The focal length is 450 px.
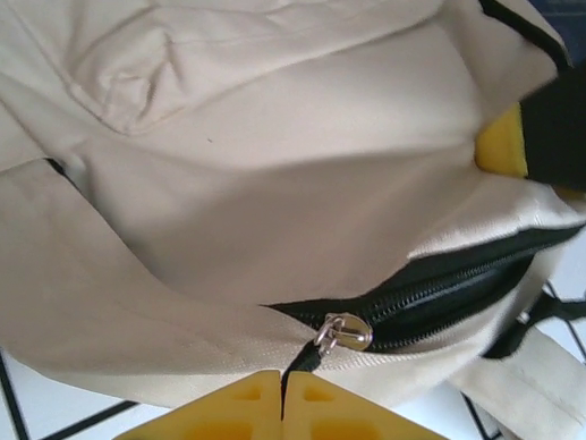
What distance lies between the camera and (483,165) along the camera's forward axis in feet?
0.766

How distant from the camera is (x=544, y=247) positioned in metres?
0.165

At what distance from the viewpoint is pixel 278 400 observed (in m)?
0.077

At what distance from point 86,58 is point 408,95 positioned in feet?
0.554

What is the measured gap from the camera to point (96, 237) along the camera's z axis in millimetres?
170

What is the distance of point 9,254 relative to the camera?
15.9 cm

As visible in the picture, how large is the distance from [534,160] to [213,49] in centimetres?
15.6

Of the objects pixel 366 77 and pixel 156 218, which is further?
pixel 366 77

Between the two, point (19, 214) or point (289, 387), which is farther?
point (19, 214)

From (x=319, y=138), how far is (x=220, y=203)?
2.52 inches

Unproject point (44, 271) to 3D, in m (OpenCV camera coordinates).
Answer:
(-0.091, 0.019, 0.160)

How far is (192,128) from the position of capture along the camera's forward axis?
21.0 cm

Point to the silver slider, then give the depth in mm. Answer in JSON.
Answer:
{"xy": [348, 331], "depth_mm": 120}

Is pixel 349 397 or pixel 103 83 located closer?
pixel 349 397

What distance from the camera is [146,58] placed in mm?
205

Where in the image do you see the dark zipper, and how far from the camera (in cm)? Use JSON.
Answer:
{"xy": [449, 286], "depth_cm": 14.2}

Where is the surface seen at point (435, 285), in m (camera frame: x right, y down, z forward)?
(0.044, 0.020, 0.138)

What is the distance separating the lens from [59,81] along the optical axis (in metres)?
0.191

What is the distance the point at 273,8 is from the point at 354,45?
5.0 centimetres
